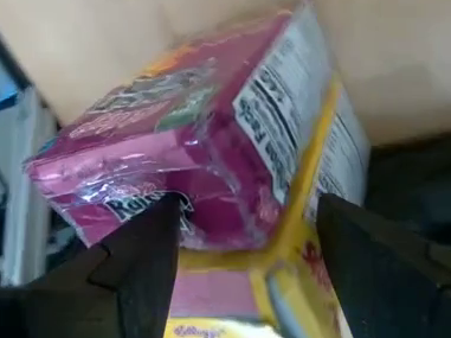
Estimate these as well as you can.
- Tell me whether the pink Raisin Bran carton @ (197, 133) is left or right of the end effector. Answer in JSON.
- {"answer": "left"}
